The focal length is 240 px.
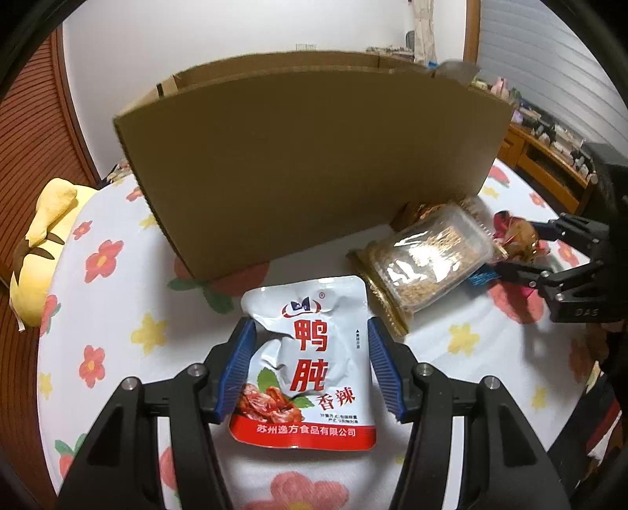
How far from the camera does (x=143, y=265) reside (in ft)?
0.541

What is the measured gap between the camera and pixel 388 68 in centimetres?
25.6

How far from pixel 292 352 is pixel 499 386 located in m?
0.086

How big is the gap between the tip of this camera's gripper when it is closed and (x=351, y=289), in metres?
0.031

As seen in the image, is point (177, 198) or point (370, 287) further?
point (370, 287)

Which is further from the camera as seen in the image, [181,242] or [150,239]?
[150,239]

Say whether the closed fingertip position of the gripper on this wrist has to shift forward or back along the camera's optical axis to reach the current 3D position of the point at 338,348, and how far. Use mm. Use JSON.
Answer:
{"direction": "back", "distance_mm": 25}

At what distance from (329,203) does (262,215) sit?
42 mm

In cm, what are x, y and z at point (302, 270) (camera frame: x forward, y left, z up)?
(16.3, 0.7, -0.7)

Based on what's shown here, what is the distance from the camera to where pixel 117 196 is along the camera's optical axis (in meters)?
0.237

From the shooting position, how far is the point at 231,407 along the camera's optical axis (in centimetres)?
7.0

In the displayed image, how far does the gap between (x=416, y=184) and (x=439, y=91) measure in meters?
0.076

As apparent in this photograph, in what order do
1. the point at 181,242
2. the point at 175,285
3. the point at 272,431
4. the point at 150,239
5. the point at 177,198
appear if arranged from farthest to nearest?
the point at 150,239
the point at 175,285
the point at 181,242
the point at 177,198
the point at 272,431

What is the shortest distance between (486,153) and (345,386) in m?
0.229

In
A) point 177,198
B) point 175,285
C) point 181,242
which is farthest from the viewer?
point 175,285

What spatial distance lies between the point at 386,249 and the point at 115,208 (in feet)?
0.995

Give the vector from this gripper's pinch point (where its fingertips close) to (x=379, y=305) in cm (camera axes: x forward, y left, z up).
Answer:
(1.3, -4.2, 0.7)

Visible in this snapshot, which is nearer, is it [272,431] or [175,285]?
[272,431]

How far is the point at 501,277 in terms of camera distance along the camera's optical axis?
0.152 metres

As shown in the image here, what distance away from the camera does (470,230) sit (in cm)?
14.0

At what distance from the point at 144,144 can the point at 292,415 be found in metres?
0.128

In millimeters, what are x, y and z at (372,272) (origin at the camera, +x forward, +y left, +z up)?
(141, -36, -7)

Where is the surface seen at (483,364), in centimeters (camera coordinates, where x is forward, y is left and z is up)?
(11.5, -11.0, -6.7)

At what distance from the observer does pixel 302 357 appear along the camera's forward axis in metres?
0.099

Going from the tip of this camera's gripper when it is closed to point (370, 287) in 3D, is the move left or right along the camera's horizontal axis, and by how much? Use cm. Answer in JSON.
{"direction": "right", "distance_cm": 3.5}

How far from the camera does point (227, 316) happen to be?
14.1 cm

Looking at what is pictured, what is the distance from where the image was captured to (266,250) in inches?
6.13
